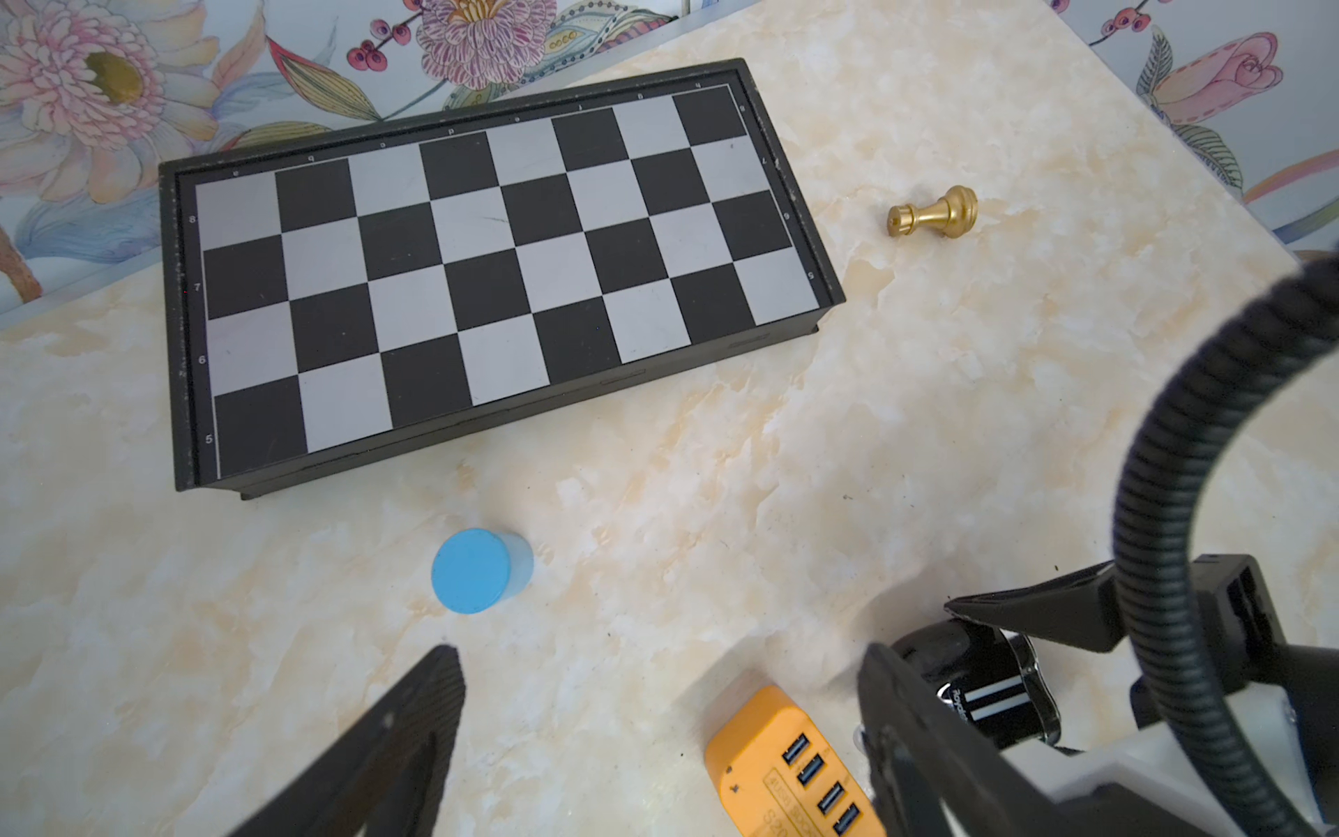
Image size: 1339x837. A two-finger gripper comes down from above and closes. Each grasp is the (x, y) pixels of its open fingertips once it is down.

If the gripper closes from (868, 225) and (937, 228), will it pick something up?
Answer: No

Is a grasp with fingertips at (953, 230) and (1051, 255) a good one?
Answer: No

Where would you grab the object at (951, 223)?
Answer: [[875, 210], [974, 234]]

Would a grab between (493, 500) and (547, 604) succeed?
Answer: Yes

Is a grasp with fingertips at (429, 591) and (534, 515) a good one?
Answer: Yes

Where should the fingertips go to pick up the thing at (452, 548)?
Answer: [[492, 508], [492, 634]]

